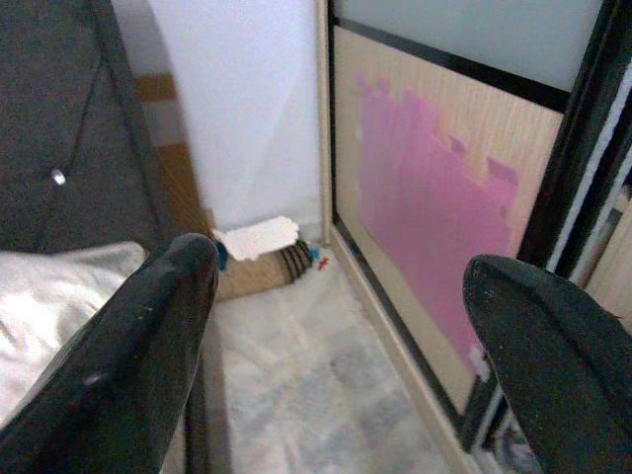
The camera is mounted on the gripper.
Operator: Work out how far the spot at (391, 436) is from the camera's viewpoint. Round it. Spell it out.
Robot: thirty-four inches
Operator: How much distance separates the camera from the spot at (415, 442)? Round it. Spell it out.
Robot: thirty-three inches
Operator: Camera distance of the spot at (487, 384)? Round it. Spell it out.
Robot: twenty-five inches
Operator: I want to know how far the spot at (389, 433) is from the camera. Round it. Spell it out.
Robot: thirty-four inches
